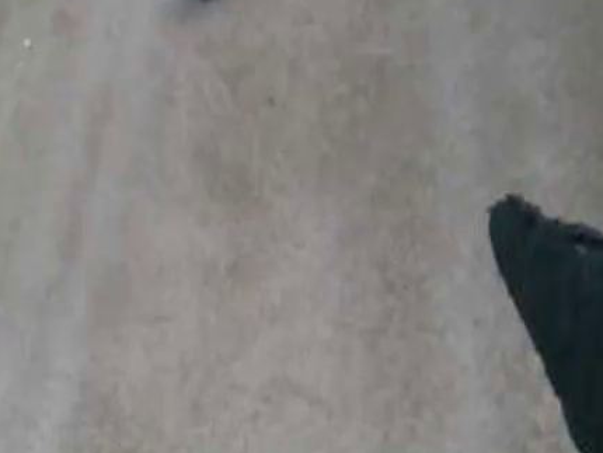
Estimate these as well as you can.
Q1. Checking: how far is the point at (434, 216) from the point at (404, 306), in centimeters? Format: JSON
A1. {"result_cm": 6.1}

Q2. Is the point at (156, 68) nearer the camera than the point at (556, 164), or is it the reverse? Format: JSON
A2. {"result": "point at (556, 164)"}

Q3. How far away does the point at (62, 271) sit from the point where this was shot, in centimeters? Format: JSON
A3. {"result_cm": 57.1}

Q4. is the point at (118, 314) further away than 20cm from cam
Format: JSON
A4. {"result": true}

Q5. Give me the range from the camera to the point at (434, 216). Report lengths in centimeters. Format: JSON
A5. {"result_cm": 52.1}

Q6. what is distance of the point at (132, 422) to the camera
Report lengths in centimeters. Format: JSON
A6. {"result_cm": 48.6}

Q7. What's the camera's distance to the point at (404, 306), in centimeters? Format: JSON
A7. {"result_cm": 49.0}

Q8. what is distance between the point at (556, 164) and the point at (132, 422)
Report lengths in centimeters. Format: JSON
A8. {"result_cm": 32.8}

